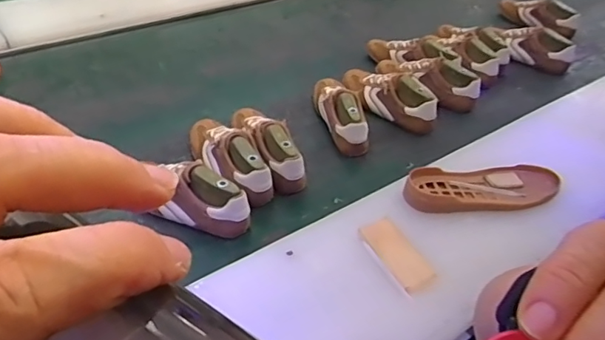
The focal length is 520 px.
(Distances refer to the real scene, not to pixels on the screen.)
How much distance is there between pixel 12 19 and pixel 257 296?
1.041m

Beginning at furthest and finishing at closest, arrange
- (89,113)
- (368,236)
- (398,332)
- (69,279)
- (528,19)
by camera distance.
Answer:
(528,19)
(89,113)
(368,236)
(398,332)
(69,279)

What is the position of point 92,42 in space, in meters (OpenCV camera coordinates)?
(-0.508, -0.308, 1.261)

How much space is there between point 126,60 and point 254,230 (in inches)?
25.12

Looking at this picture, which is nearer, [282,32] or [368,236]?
[368,236]

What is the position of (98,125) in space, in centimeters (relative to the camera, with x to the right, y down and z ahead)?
(-41.1, -9.0, 105.3)

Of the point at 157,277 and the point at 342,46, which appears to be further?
the point at 342,46

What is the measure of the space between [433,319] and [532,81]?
2.838ft

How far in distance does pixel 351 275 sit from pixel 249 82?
64.7 cm

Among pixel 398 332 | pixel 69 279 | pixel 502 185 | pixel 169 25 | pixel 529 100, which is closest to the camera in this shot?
pixel 69 279

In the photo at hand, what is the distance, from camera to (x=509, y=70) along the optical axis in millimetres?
1317

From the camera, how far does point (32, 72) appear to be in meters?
1.141

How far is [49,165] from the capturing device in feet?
0.369

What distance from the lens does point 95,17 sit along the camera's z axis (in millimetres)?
1341

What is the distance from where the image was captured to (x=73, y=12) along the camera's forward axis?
135.4 cm

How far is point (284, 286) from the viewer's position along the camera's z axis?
2.219ft

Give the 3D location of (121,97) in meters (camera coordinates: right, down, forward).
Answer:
(-0.395, -0.158, 1.141)

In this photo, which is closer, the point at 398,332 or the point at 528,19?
the point at 398,332

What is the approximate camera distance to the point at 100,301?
10.2 cm

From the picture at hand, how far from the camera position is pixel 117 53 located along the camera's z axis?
125.4 cm

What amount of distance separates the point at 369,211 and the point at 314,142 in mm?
288

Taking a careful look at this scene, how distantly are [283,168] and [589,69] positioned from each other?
0.927 metres

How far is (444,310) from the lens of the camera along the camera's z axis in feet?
2.166
